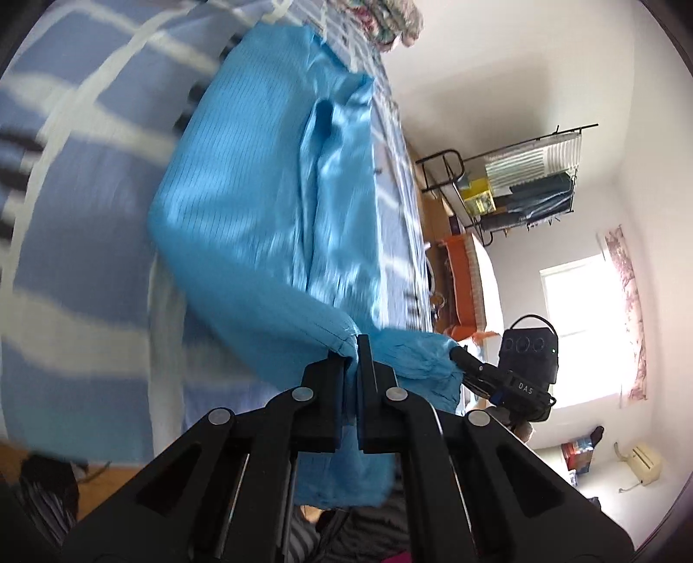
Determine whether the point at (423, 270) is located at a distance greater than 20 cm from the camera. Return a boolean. true
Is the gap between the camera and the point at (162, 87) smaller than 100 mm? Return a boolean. false
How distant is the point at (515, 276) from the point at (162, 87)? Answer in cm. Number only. 343.7
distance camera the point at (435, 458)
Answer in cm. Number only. 5.2
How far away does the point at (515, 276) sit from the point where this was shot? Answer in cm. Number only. 279.1
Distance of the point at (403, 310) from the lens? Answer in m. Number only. 0.454
